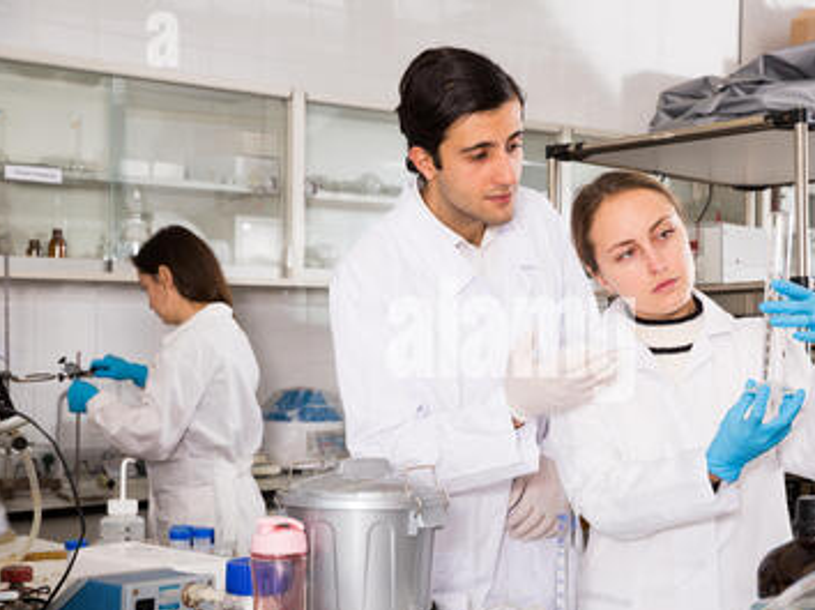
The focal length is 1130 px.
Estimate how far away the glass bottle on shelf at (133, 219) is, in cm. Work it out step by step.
Edge pixels: (138, 188), (126, 259)
Real span ≈ 22.3 cm
Apparent span = √((138 - 126)² + (259 - 188)²) = 72 px
Depth = focal length · real span / apparent span = 1130 · 22.3 / 72 = 350.0 cm
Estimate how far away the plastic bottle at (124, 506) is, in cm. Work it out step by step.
Edge pixels: (123, 458), (123, 542)
Real span ≈ 16.6 cm
Apparent span = 542 - 458 = 84 px
Depth = focal length · real span / apparent span = 1130 · 16.6 / 84 = 223.3 cm
